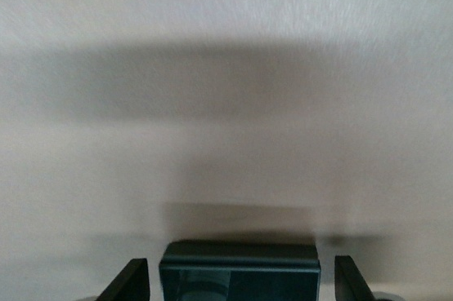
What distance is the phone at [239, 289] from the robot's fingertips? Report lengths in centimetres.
~3cm
